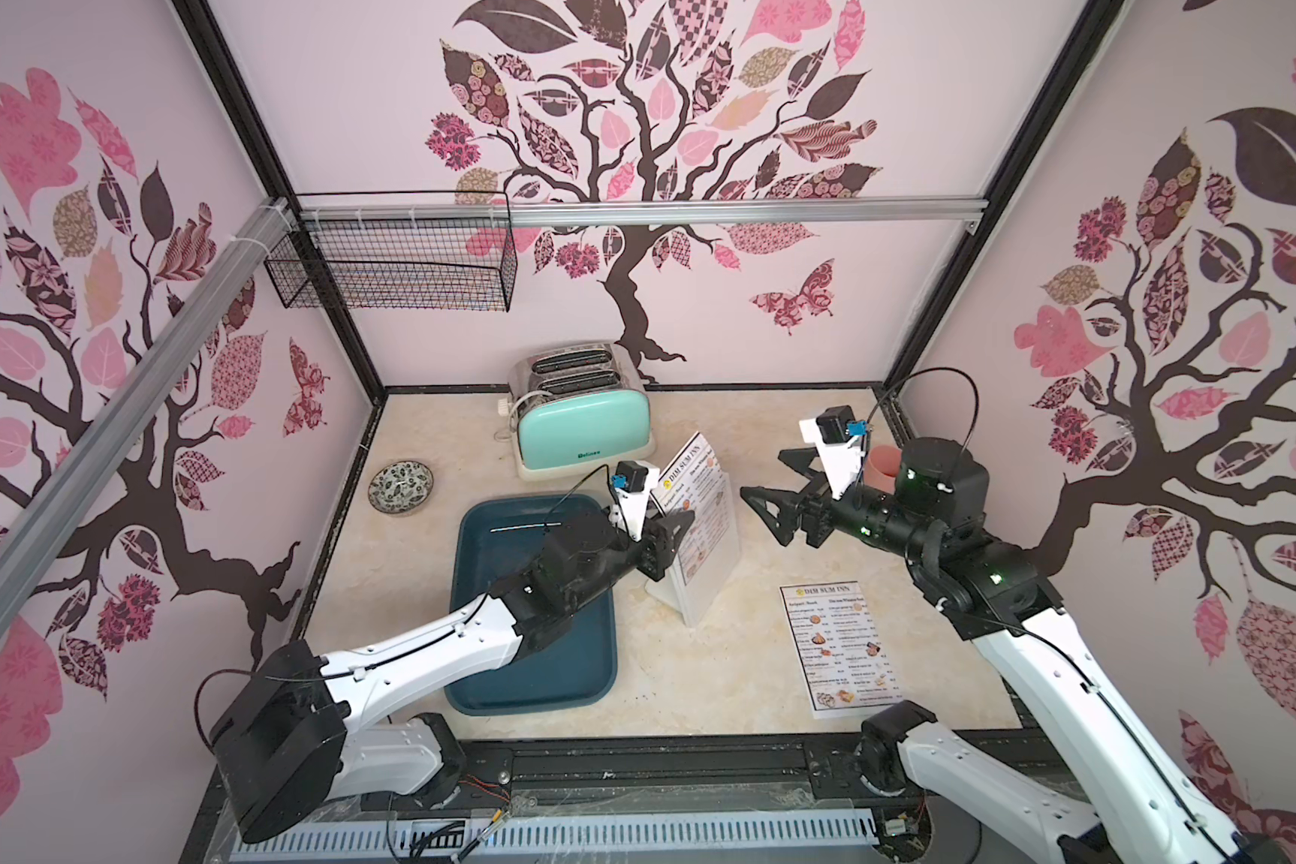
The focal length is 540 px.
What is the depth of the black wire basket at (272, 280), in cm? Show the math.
Physical span ≈ 8.3 cm
Edge pixels: (264, 254), (281, 307)
Span in the image = √((281 − 264)² + (307 − 254)²) = 56 px
Distance = focal length × physical span / span in the image = 540 × 8.3 / 56 = 80.0 cm
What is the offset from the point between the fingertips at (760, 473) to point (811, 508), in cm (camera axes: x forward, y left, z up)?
-9.7, -2.7, -3.0
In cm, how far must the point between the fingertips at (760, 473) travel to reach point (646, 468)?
14.0
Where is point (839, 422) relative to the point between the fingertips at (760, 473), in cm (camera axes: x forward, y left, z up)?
-12.3, -4.5, 5.8
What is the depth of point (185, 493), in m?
0.72
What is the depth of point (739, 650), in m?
0.87
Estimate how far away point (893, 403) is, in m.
1.27
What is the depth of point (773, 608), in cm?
91.0
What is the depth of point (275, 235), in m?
0.86
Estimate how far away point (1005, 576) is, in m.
0.47
